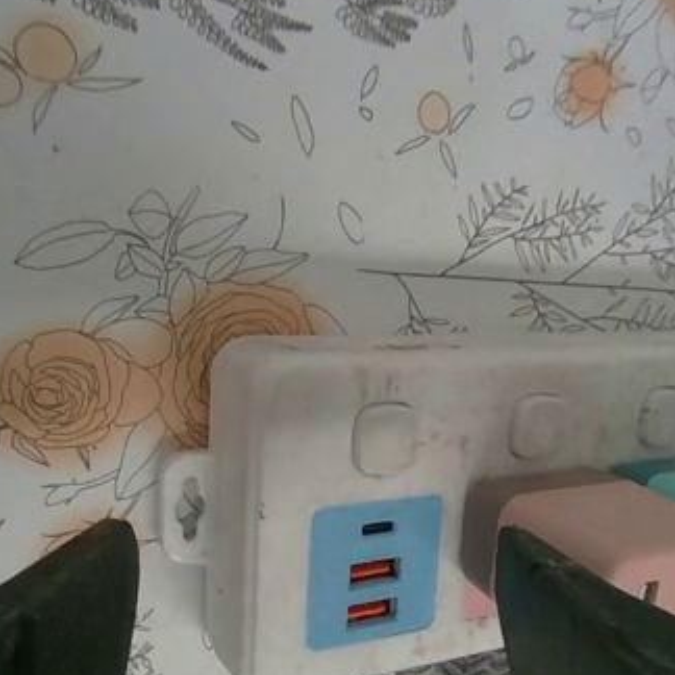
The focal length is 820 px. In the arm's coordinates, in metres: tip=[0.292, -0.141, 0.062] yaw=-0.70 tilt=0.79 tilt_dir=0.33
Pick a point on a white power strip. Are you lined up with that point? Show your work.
White power strip: pixel (326, 423)
Where the gripper would land if lowered vertically: (267, 508)
Offset right in the image ≈ 0.013 m
Offset up in the image ≈ 0.017 m
Image right, in the arm's axes = (cos(yaw), sin(yaw)) = (cos(-0.70), sin(-0.70)) = (0.765, -0.644)
Image up, in the arm's axes = (-sin(yaw), cos(yaw)) = (0.644, 0.765)
Move = offset right * image right + offset up * image up = 0.013 * (0.765, -0.644) + 0.017 * (0.644, 0.765) = (0.021, 0.005) m
Goal = tip + move = (0.292, -0.141) + (0.021, 0.005) = (0.313, -0.136) m
Distance to move = sqrt(0.021^2 + 0.005^2) = 0.022 m
Lined up (within 0.02 m)? 0.022 >= 0.02, so no
